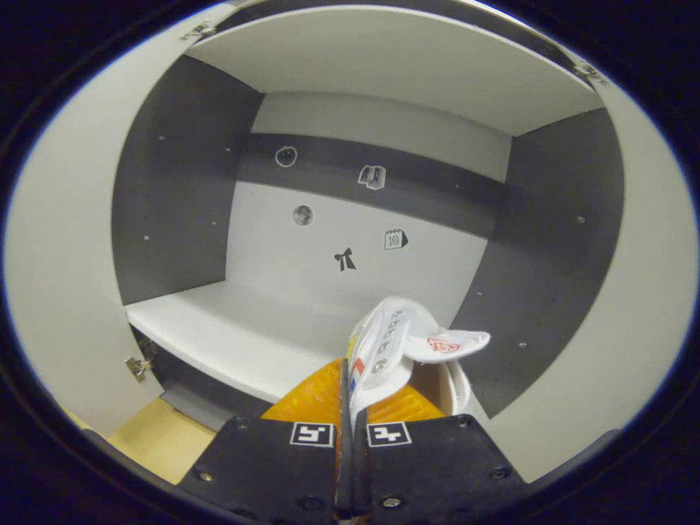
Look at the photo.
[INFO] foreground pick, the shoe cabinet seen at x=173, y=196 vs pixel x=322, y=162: The shoe cabinet seen at x=173, y=196
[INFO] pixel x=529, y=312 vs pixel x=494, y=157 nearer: Pixel x=529, y=312
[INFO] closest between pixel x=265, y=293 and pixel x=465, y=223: Pixel x=465, y=223
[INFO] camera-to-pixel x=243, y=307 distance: 15in
